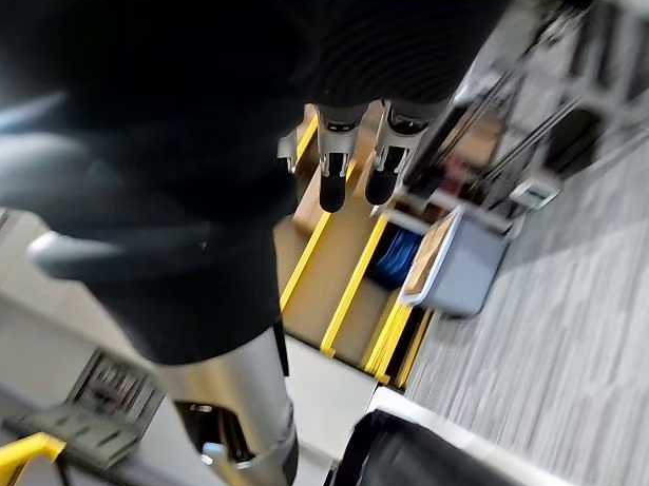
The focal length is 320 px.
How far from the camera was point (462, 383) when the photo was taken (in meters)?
1.445

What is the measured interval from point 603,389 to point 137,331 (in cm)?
112.5

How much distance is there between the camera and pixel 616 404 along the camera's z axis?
0.771 m

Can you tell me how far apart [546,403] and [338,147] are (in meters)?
1.193

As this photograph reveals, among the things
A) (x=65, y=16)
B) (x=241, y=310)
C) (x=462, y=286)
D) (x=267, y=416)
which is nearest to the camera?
(x=65, y=16)

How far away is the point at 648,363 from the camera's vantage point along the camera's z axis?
74.5 cm

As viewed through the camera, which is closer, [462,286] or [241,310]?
[241,310]

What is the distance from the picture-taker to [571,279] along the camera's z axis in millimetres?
1112

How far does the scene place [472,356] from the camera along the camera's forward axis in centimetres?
146.8

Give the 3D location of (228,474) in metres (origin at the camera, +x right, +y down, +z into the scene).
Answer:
(-0.038, 0.091, 0.118)

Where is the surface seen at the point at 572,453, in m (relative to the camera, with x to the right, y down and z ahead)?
(0.637, 0.543, 0.812)

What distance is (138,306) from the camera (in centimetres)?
5.7

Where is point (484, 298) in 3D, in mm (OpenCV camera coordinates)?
(717, 254, 1460)

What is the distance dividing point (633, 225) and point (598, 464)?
0.670 meters

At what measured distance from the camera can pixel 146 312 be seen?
0.058 meters

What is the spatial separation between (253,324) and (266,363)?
1.5 cm

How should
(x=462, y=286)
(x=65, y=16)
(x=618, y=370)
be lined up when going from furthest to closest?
(x=462, y=286) > (x=618, y=370) > (x=65, y=16)

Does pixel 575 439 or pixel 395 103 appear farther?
pixel 575 439

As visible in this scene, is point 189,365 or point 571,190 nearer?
point 189,365

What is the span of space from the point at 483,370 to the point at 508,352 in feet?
0.486

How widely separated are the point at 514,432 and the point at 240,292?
4.265 ft

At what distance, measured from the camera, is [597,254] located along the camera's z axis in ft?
3.448

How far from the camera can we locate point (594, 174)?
4.116 ft
